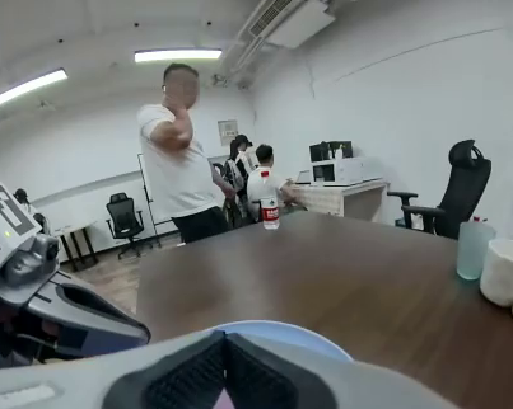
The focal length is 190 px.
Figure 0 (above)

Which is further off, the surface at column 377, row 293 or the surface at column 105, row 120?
surface at column 105, row 120

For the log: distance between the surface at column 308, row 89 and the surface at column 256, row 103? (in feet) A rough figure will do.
5

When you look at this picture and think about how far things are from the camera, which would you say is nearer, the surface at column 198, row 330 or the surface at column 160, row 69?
surface at column 198, row 330

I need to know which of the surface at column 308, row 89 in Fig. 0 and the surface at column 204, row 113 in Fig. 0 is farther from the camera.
surface at column 204, row 113 in Fig. 0

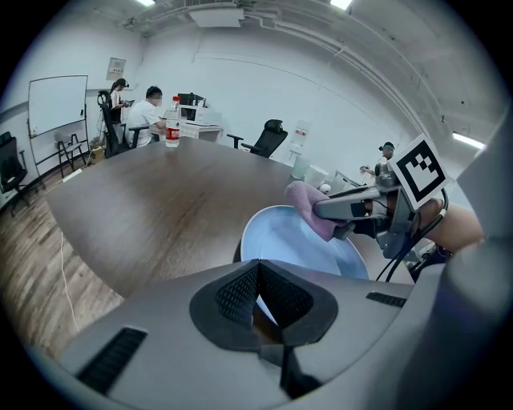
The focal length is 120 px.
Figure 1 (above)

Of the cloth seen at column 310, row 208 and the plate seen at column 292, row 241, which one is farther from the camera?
plate

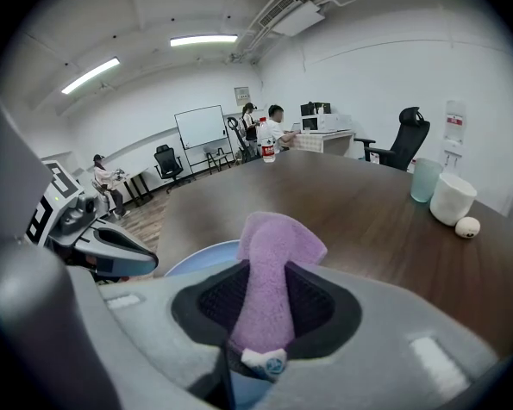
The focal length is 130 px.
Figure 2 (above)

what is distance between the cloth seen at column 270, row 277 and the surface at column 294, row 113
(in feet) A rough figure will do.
13

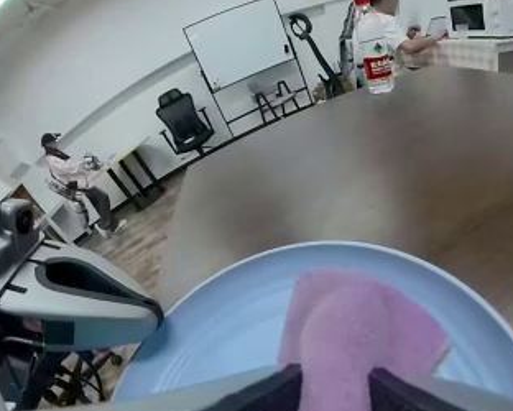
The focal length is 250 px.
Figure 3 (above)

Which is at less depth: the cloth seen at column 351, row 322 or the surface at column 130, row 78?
cloth seen at column 351, row 322

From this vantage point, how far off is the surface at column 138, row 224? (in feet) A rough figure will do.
11

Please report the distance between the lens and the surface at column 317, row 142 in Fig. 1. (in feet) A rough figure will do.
7

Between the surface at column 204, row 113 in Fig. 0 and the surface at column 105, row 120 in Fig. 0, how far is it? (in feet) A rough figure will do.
7

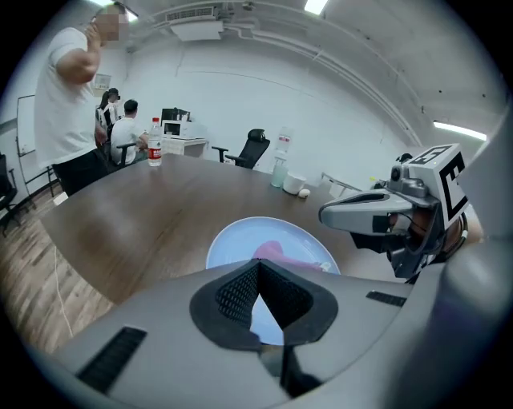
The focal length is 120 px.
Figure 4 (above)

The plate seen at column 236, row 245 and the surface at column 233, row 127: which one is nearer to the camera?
plate seen at column 236, row 245

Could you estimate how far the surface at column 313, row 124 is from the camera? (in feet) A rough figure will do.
7

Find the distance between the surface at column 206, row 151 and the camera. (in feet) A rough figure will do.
8

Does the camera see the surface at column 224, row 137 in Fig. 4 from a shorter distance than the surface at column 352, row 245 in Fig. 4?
No.

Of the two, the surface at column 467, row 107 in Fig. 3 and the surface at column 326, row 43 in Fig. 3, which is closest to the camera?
surface at column 467, row 107 in Fig. 3

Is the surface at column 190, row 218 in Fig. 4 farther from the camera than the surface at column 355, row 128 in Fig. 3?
No.

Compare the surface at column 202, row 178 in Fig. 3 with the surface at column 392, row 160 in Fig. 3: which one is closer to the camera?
surface at column 392, row 160 in Fig. 3

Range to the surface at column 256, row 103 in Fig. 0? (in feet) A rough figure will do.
15

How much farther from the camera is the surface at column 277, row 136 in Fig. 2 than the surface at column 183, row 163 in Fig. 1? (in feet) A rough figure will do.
4

